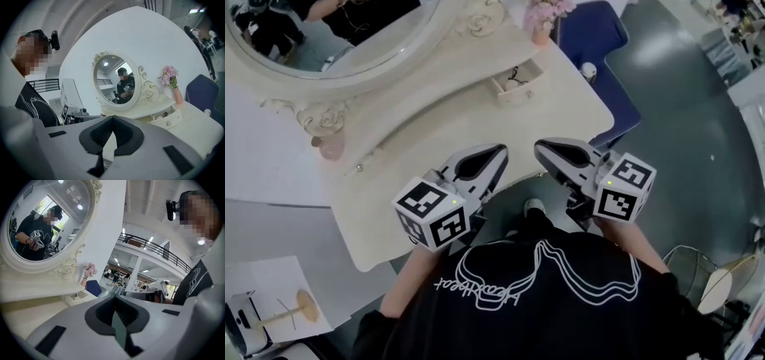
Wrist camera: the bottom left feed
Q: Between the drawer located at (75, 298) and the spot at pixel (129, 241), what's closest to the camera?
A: the drawer located at (75, 298)
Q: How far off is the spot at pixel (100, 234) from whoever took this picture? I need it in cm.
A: 51.7 cm
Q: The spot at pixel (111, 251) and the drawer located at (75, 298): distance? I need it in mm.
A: 1027 mm
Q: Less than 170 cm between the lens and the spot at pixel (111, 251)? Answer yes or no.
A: yes
